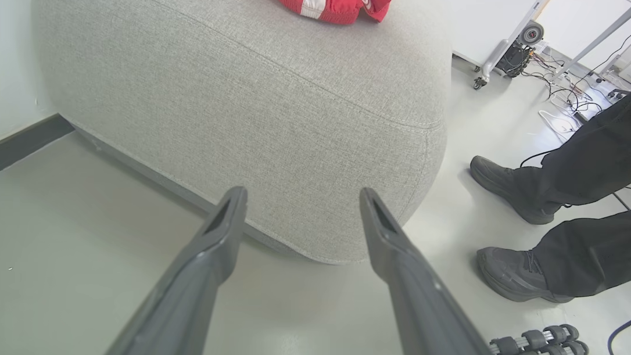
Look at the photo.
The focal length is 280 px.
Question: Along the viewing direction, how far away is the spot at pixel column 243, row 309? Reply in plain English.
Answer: From the lens, the spot at pixel column 243, row 309 is about 16.9 inches away.

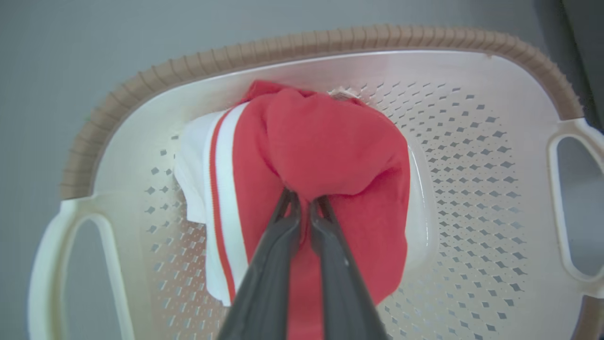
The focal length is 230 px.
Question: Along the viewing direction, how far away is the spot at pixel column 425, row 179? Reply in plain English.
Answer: From the lens, the spot at pixel column 425, row 179 is about 10.9 inches away.

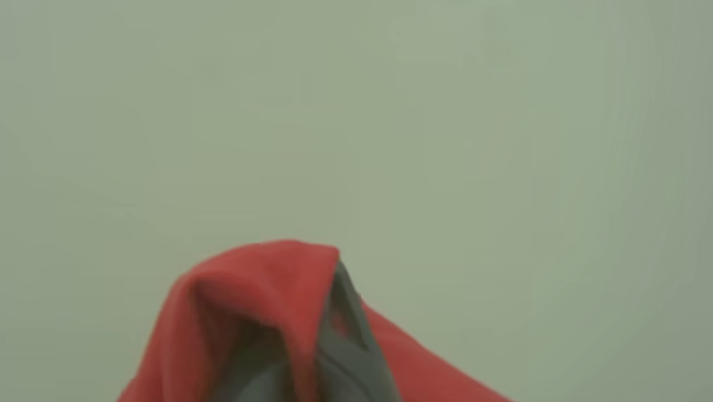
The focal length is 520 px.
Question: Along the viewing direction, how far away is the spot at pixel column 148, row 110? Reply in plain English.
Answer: From the lens, the spot at pixel column 148, row 110 is about 16.8 inches away.

